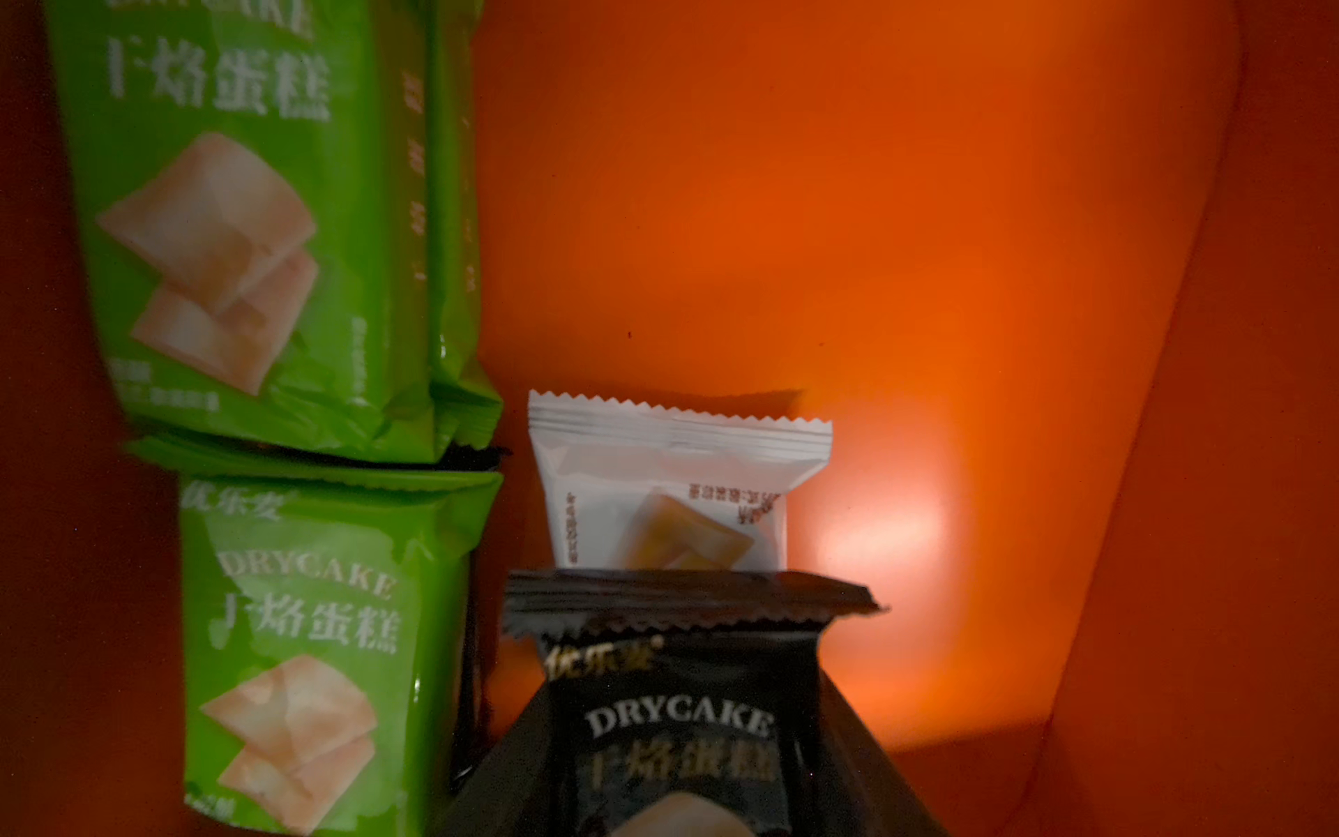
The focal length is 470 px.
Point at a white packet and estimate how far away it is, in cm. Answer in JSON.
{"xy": [673, 494], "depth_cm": 9.0}
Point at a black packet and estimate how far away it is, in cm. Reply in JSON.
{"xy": [681, 769], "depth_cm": 6.6}
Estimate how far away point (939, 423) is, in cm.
9.7
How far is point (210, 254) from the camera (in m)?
0.07
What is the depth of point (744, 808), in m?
0.07
